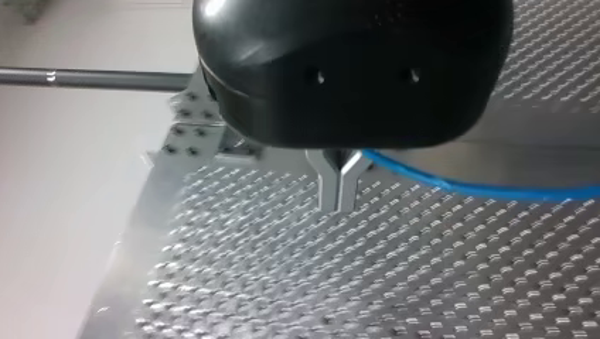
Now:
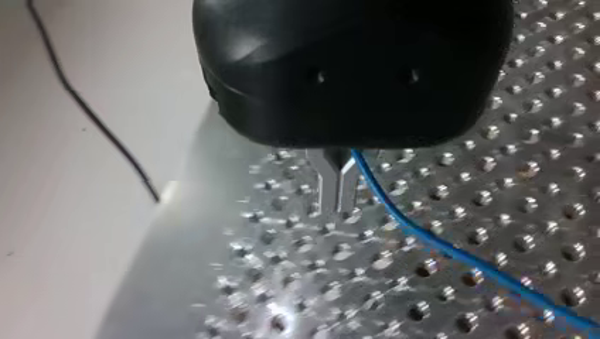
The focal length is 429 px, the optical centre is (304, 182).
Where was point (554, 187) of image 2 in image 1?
out of view
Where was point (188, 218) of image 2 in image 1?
out of view
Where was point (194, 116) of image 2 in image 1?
out of view
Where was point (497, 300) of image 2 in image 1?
out of view
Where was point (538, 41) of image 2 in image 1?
out of view
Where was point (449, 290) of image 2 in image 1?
out of view
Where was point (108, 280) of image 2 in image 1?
out of view
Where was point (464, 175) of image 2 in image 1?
out of view
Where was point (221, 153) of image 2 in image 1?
out of view
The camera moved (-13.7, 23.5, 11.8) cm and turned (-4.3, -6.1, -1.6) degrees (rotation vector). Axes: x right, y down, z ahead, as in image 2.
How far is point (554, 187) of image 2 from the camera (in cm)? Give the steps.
Match in image 1: out of view, so can't triangulate
Depth by eye ≈ 20.7 cm
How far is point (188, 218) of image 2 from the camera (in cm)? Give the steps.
Match in image 1: out of view, so can't triangulate
Depth by eye ≈ 24.3 cm
